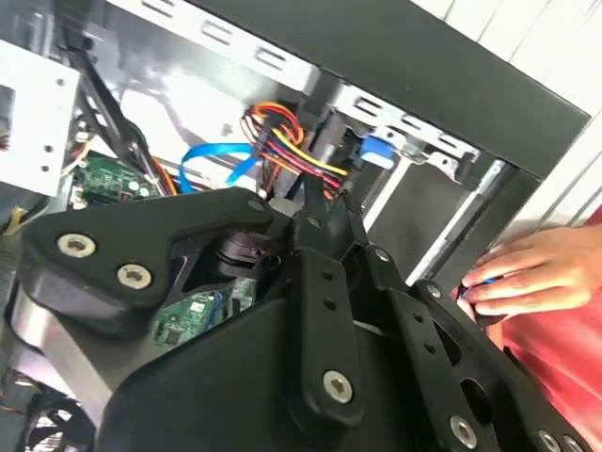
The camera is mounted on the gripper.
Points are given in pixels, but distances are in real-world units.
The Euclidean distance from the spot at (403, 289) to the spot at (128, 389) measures 8.3 centimeters.
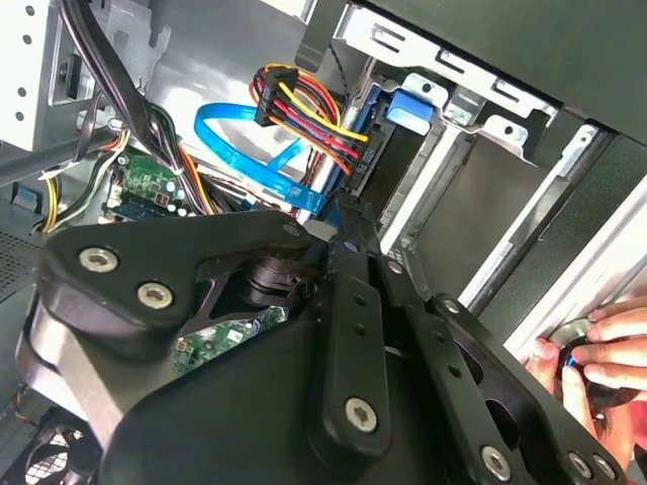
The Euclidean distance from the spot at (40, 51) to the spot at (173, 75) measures 16.5 centimeters.
